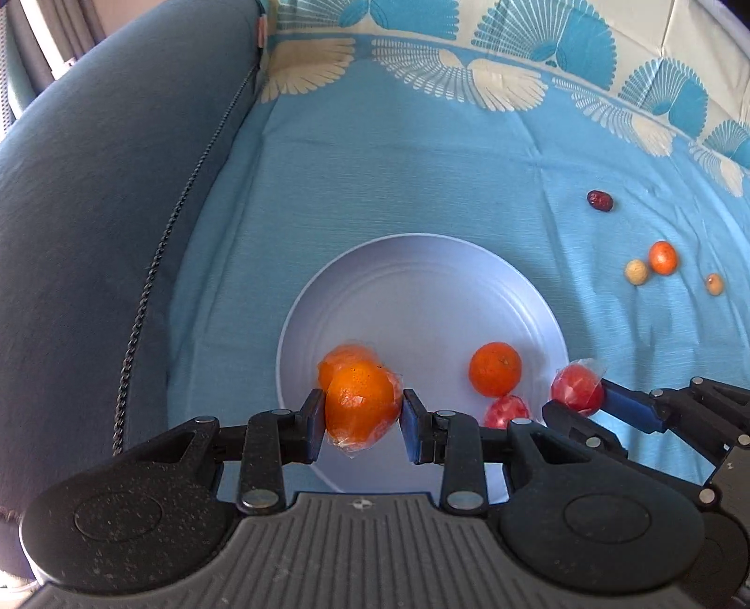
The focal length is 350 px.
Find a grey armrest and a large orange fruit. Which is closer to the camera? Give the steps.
Grey armrest: pixel (100, 159), depth: about 16.1 cm
Large orange fruit: pixel (496, 367), depth: about 20.6 cm
Depths: 16.1 < 20.6
Closer: grey armrest
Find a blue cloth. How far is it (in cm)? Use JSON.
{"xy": [350, 161], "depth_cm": 31.5}
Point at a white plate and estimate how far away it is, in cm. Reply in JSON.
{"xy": [423, 299], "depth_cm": 24.8}
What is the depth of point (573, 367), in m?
0.163
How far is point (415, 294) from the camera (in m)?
0.249
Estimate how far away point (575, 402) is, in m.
0.153
